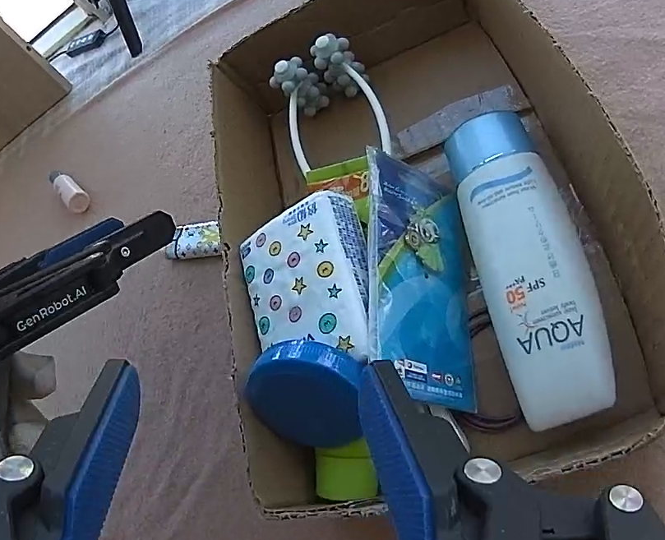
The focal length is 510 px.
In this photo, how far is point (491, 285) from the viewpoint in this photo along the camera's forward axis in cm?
20.4

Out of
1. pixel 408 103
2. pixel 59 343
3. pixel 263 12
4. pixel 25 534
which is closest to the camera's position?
pixel 25 534

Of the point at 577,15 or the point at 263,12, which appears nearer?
the point at 577,15

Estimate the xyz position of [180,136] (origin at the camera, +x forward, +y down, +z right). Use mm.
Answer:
(375, -104, -117)

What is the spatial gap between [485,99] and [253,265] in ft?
0.513

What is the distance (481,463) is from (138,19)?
57.4cm

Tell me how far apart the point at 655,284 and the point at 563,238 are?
45 millimetres

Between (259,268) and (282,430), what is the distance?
70 mm

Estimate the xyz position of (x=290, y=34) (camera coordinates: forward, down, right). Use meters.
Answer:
(0.280, -0.141, -0.022)

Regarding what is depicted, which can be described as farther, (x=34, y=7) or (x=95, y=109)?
(x=34, y=7)

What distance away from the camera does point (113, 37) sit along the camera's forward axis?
19.95 inches

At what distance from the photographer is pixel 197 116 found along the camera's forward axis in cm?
37.5

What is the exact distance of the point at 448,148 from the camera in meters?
0.243

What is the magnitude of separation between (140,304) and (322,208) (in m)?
0.184

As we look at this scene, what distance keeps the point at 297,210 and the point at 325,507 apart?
4.71 inches

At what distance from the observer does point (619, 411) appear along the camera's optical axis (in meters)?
0.184

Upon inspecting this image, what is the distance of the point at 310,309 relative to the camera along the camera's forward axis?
0.653ft

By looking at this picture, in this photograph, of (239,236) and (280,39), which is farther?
(280,39)

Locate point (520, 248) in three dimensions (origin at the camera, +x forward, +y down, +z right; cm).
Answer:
(19.8, -0.8, 7.8)

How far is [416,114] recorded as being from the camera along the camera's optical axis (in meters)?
0.279

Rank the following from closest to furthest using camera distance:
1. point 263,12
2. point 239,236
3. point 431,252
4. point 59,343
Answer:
point 431,252 < point 239,236 < point 59,343 < point 263,12

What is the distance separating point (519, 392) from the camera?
0.186m

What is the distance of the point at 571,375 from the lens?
0.567 feet
